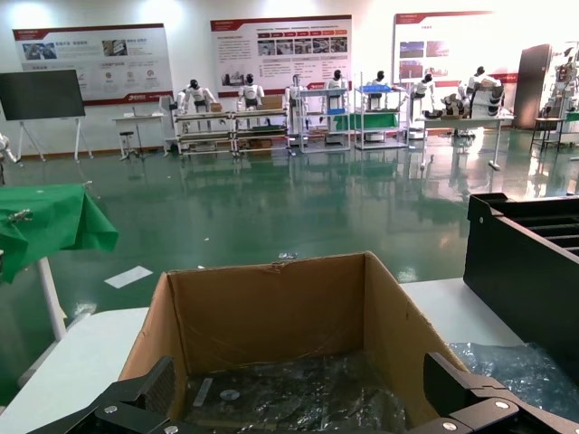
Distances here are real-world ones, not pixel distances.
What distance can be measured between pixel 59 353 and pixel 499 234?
0.651 m

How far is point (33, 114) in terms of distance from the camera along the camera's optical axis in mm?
5050

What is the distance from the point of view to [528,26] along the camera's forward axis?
606.6cm

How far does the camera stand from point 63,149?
19.033 ft

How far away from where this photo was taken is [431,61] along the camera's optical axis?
6.165 m

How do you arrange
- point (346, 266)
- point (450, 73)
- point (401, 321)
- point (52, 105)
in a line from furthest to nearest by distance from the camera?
1. point (450, 73)
2. point (52, 105)
3. point (346, 266)
4. point (401, 321)

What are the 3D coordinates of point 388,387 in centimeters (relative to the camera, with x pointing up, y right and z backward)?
(-18.3, 10.8, -37.4)

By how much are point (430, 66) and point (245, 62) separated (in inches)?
126.85

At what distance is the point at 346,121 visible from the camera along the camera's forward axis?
5.714m

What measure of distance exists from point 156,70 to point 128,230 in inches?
153.54

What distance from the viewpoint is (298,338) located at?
441mm

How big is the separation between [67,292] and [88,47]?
512.4 centimetres

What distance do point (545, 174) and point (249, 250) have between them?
3.796 meters

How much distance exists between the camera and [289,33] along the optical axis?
19.466 ft

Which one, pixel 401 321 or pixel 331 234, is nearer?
pixel 401 321

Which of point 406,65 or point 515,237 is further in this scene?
point 406,65

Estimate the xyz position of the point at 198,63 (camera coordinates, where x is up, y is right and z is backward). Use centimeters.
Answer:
(255.6, -149.2, -595.3)

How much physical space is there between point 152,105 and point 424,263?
17.712ft

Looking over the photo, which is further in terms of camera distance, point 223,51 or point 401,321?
point 223,51

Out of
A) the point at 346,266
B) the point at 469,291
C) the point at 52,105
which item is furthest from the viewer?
the point at 52,105

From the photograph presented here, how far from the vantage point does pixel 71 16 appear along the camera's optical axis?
18.068 feet

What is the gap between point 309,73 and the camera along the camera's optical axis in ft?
20.274

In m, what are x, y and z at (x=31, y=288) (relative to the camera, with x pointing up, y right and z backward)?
(-0.470, -1.636, -2.244)
